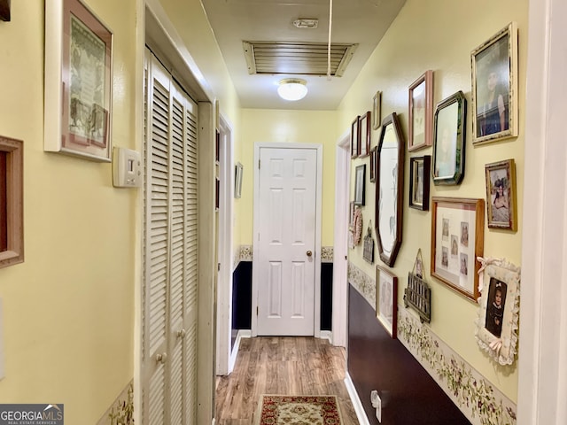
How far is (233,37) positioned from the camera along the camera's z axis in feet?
7.51

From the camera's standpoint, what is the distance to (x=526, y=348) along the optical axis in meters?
0.72

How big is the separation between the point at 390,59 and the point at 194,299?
1665 mm

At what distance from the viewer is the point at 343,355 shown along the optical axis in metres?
3.63

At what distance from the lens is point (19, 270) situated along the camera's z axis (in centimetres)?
60

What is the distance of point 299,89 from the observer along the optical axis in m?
3.00

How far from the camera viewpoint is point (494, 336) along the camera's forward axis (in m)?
1.01

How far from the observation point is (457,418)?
4.03ft

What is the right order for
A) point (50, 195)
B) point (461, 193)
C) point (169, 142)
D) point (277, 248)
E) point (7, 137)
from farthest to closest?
1. point (277, 248)
2. point (169, 142)
3. point (461, 193)
4. point (50, 195)
5. point (7, 137)

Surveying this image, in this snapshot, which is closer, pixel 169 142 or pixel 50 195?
pixel 50 195

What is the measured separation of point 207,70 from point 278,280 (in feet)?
8.11

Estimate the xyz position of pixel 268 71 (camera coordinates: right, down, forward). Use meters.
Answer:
(-0.11, -1.04, 2.88)

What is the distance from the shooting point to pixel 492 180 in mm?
1052

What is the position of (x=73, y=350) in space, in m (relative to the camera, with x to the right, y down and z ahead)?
(-0.42, 0.27, 0.77)

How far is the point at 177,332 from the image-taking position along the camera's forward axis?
5.70 ft

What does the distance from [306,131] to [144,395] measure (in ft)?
10.4

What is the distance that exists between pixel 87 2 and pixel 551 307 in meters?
1.04

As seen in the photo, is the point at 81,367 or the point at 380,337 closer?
the point at 81,367

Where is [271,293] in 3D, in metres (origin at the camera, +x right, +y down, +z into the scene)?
(-0.12, 0.84, 4.06)

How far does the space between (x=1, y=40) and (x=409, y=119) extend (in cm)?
152

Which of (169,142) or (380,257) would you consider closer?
(169,142)

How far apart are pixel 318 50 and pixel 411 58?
0.84 metres

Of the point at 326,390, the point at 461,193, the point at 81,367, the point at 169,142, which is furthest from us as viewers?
the point at 326,390
